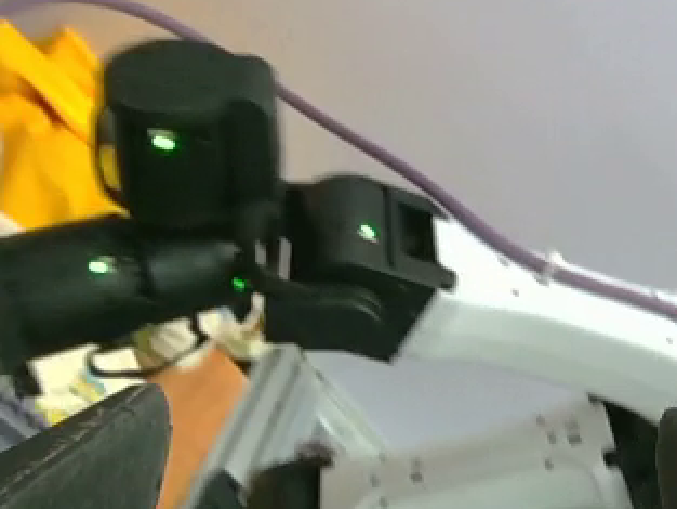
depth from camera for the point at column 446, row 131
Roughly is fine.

Along the camera's viewing axis, the point at column 446, row 131 is 761mm out.

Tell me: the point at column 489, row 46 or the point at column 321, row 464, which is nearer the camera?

Looking at the point at column 489, row 46 and the point at column 321, row 464, the camera sits closer to the point at column 321, row 464.

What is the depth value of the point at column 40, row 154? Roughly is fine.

The point at column 40, row 154 has a depth from the camera of 652mm.

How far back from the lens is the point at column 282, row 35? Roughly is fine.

Relative to the camera, the point at column 282, row 35 sits at a depth of 756mm.

